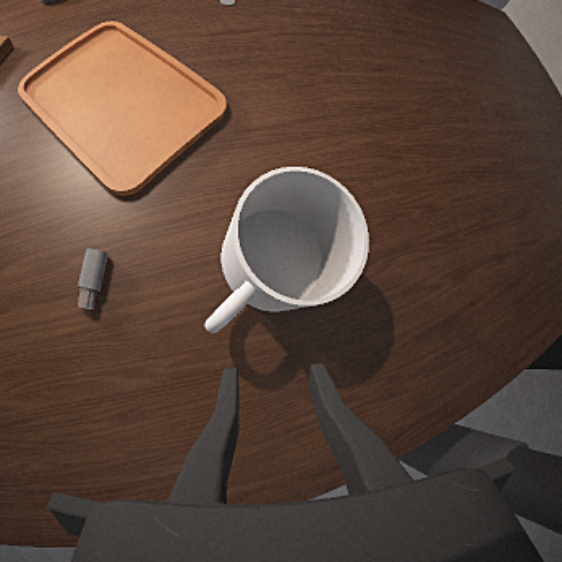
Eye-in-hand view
<question>Which lies at the greater depth: the plug near (91, 277) or point (464, 46)?</question>
<answer>point (464, 46)</answer>
<question>How far does the camera sit from the mug near (292, 243)? [cm]</question>
<answer>27.3cm</answer>
<question>Which lies at the greater depth: the tray near (120, 104) or point (57, 475)?</question>
<answer>the tray near (120, 104)</answer>
<question>If I'm looking through this camera, how far away is point (227, 357)? [cm]</question>
<answer>25.1cm</answer>
